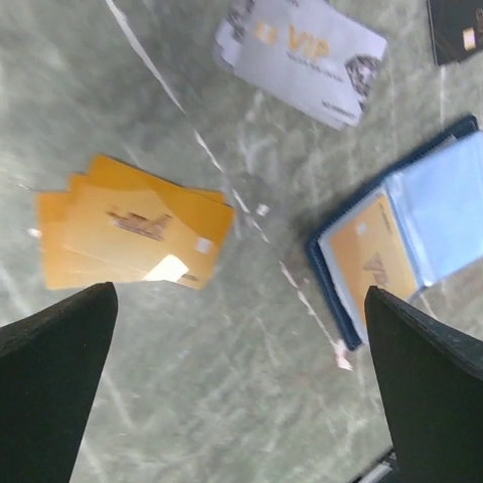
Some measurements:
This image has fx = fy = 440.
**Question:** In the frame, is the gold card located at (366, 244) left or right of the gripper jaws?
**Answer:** right

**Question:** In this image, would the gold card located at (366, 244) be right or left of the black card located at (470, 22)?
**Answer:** left

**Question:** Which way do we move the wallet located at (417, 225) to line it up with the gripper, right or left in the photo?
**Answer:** left

